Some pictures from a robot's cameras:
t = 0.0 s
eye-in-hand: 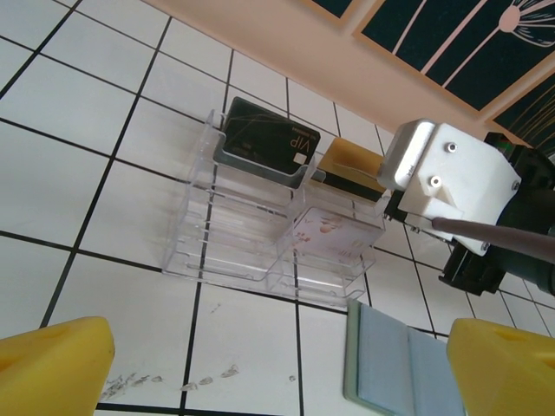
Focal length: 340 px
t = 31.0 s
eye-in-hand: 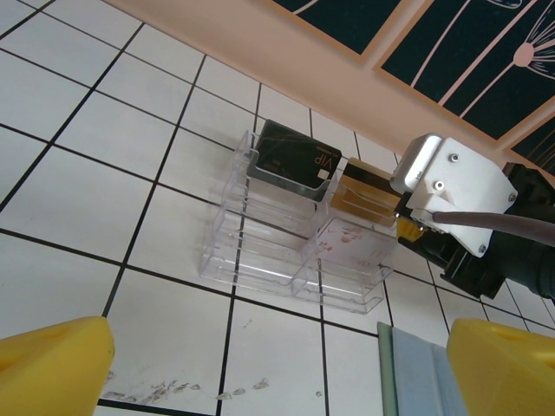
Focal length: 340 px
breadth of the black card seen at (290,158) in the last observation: 5 centimeters
